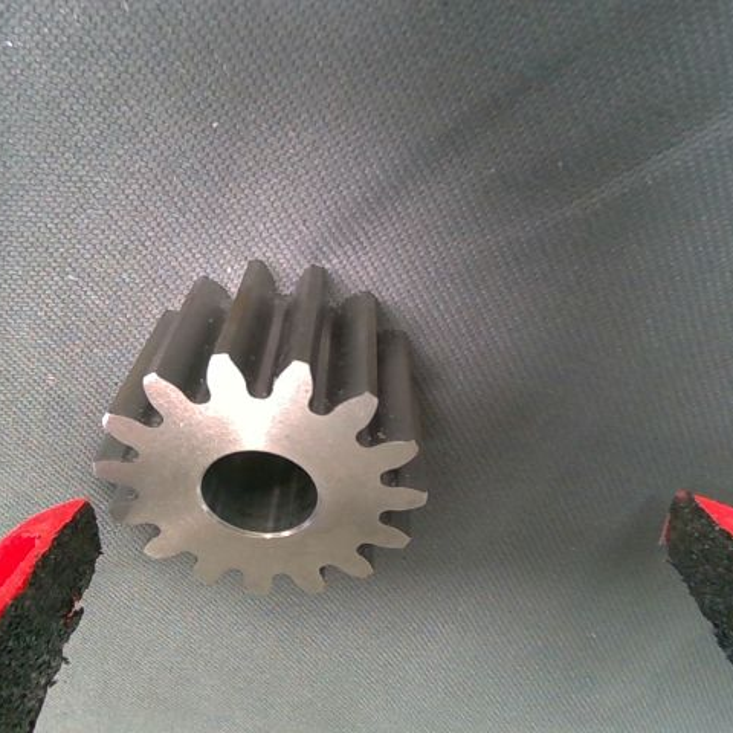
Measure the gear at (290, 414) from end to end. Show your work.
Physical size ≈ 4.5 cm
Opposite edges: (203, 579), (353, 296)
Size in the image = sqrt((353 - 203)^2 + (579 - 296)^2) = 320 px
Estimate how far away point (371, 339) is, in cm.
7.4
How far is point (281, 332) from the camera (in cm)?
7.4
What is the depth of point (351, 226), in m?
0.078
